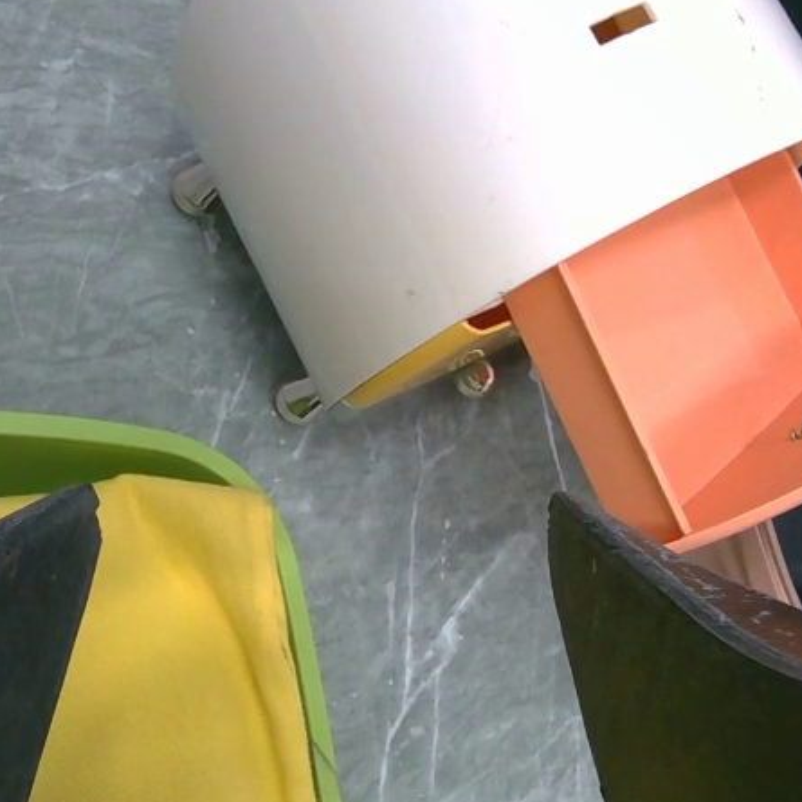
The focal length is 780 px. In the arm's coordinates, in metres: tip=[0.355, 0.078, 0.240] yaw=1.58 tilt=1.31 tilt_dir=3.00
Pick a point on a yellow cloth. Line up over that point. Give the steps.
Yellow cloth: pixel (175, 761)
Where the gripper would land: (126, 605)
Offset right in the picture ≈ 0.023 m
Offset up in the picture ≈ -0.050 m
Picture right, in the arm's axes = (cos(yaw), sin(yaw)) = (cos(1.58), sin(1.58)) = (-0.009, 1.000)
Picture up, in the arm's axes = (-sin(yaw), cos(yaw)) = (-1.000, -0.009)
Move = offset right · picture right + offset up · picture up = 0.023 · (-0.009, 1.000) + (-0.050) · (-1.000, -0.009) = (0.050, 0.023) m
New position = tip + move = (0.355, 0.078) + (0.050, 0.023) = (0.405, 0.101) m
Length of the move = √(0.050² + 0.023²) = 0.055 m
Lined up before moving (within 0.02 m)? 0.055 ≥ 0.02, so no
